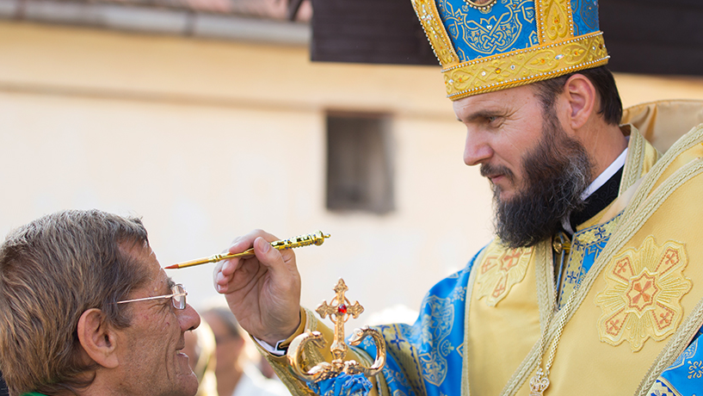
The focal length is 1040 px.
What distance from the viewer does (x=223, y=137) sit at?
905cm

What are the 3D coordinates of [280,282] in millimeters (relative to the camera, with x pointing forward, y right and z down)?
(3102, -209, 251)

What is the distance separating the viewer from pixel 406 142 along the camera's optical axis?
9.48 metres

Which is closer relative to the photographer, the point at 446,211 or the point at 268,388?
the point at 268,388

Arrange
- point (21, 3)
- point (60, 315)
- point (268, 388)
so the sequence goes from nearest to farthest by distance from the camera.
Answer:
point (60, 315), point (268, 388), point (21, 3)

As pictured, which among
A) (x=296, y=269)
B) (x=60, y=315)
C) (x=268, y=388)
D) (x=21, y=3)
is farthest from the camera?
(x=21, y=3)

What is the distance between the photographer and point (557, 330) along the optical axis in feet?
10.3

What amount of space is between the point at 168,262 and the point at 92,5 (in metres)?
2.18

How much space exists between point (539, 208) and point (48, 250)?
146 centimetres

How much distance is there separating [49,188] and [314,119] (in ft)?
7.62

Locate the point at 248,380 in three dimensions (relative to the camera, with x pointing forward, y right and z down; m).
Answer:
(6.30, -0.62, 1.09)

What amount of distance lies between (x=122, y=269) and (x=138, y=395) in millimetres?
324

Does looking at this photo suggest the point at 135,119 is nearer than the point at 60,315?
No

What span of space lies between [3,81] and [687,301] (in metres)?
6.88

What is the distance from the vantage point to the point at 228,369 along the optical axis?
6.33 meters

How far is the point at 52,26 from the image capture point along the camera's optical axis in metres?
8.58

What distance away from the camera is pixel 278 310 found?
3.15 meters

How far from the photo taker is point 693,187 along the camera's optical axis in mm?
3025

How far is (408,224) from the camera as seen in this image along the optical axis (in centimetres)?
950

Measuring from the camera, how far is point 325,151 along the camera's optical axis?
9.32 m

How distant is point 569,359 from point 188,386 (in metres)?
1.11

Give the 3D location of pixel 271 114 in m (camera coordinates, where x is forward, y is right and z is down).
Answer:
(9.17, -0.70, -0.73)
